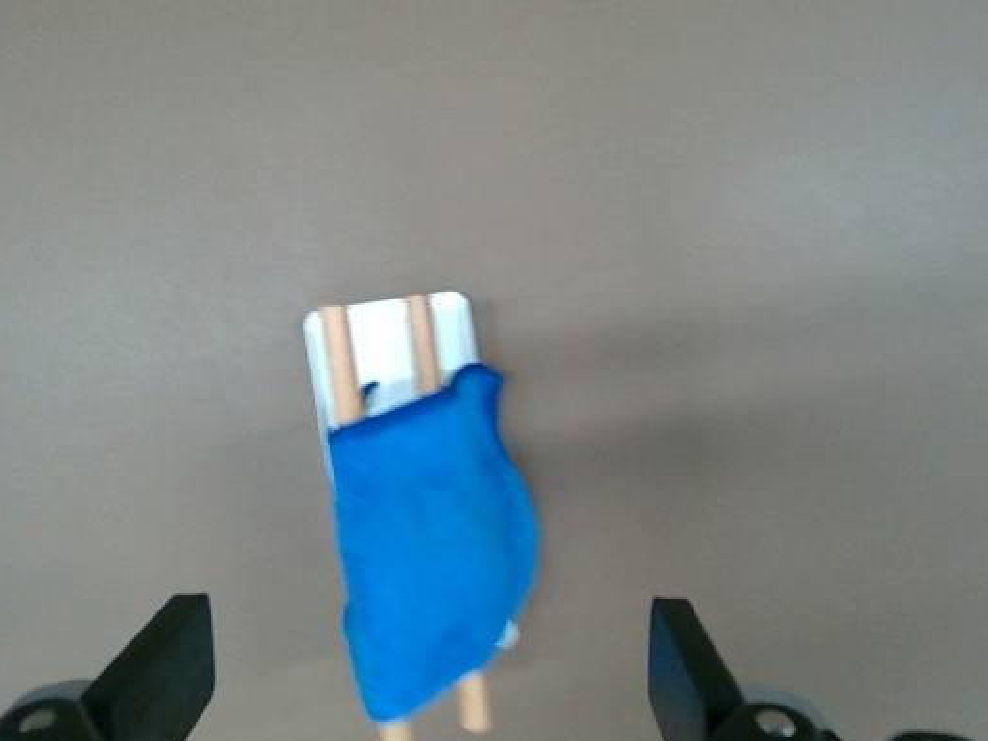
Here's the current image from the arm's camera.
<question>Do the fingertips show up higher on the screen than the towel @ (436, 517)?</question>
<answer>no</answer>
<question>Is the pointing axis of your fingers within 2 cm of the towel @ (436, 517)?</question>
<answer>no</answer>
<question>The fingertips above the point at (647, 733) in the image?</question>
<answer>yes</answer>
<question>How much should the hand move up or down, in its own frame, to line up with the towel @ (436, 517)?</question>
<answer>3.6 cm down</answer>
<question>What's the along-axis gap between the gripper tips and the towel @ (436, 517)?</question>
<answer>21.3 cm</answer>
